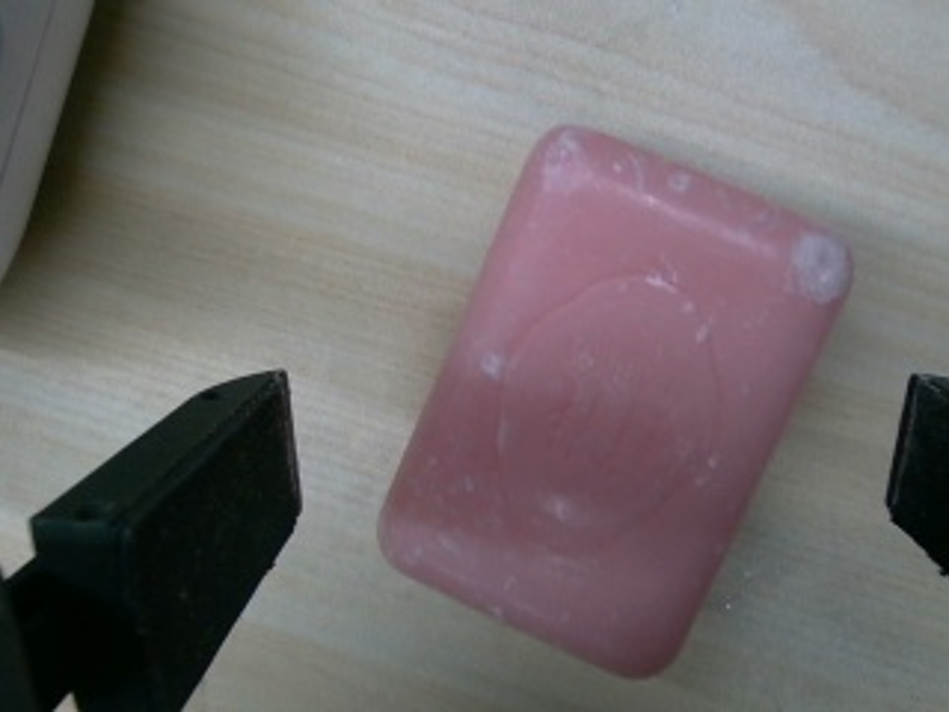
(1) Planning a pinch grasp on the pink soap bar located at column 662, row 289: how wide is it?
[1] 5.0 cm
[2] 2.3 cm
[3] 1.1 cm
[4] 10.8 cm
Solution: 1
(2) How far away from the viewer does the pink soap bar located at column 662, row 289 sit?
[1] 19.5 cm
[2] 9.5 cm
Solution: 2
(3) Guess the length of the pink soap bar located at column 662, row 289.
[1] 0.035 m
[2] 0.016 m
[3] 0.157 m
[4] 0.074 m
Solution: 4
